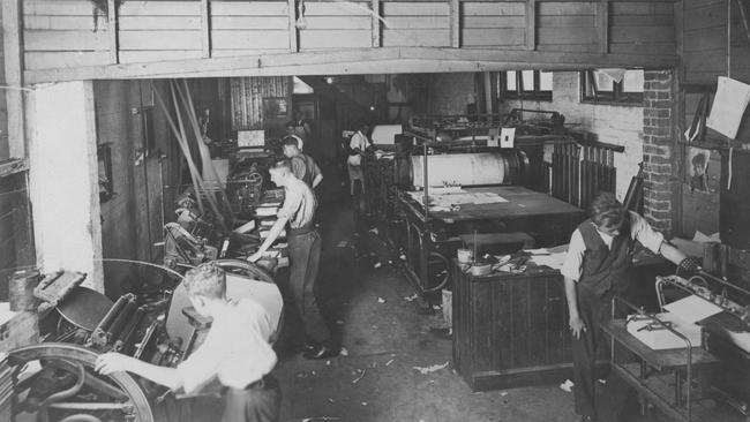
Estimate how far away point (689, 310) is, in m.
4.43
